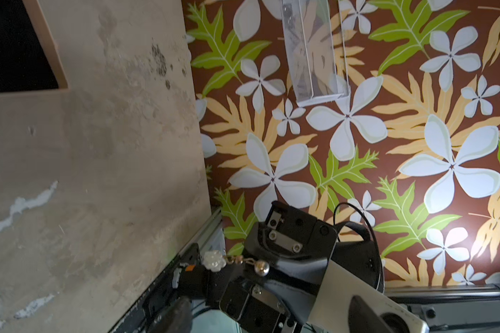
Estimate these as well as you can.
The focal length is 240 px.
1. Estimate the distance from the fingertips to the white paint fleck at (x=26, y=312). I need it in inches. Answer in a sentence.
The white paint fleck at (x=26, y=312) is located 11.0 in from the end effector's fingertips.
